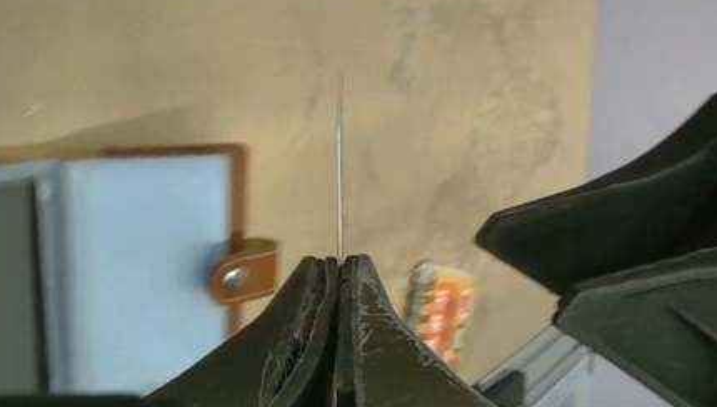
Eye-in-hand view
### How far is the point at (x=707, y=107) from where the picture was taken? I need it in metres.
0.27

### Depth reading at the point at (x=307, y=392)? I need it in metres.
0.08

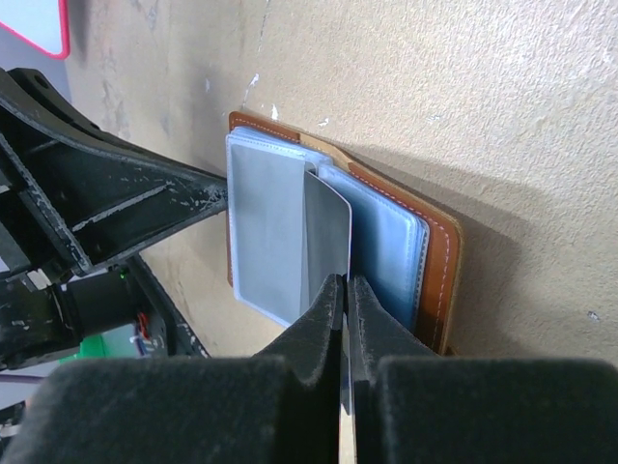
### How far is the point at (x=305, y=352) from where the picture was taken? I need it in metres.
0.08

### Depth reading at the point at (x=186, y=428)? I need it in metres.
0.03

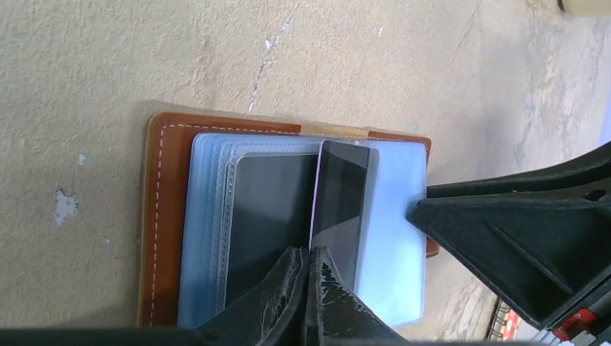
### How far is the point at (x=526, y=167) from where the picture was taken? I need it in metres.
0.37

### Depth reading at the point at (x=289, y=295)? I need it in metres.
0.10

